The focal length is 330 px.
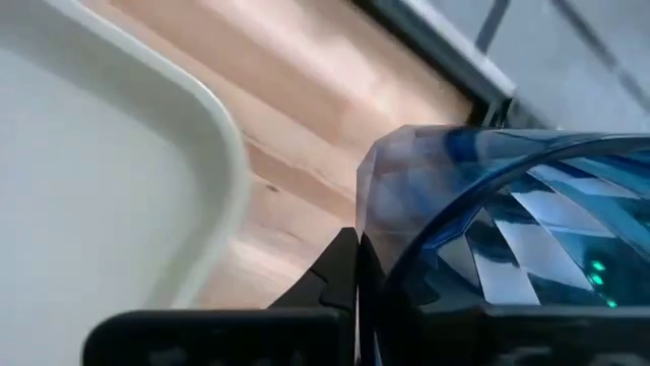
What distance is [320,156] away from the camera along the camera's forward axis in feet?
0.736

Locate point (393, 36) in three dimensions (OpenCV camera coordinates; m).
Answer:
(0.045, -0.107, 0.241)

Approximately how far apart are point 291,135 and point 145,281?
123mm

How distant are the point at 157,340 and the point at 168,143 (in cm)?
17.9

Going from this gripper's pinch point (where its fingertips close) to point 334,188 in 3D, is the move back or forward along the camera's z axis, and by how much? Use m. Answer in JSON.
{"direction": "forward", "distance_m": 0.120}

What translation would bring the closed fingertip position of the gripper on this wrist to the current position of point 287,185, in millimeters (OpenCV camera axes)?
(-40, -17, 108)

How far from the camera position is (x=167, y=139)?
0.191 metres

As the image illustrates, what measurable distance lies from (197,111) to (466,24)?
8.36 inches

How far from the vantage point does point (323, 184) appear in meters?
0.226

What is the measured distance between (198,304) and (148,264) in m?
0.038

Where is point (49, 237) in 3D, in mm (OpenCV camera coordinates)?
(-151, 29, 173)

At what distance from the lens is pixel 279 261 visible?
0.711 feet

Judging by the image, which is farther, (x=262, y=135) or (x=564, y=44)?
(x=564, y=44)

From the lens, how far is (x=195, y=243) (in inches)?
7.82

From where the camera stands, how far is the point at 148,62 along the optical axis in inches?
7.28

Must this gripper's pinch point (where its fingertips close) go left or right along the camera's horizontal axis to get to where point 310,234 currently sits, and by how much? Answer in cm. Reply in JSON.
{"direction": "left", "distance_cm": 2.6}

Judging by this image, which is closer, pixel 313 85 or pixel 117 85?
pixel 117 85

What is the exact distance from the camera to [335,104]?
227 mm

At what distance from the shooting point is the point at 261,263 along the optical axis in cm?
21.3

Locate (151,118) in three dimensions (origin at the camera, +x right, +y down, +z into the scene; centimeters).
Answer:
(-10.4, -3.7, 18.8)

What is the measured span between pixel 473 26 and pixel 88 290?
0.317 m

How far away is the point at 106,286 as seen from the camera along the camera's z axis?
0.183 m

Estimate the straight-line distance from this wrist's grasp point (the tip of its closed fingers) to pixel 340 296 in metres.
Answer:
0.048

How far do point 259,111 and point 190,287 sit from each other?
0.380 feet

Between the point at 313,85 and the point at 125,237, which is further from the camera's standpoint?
the point at 313,85
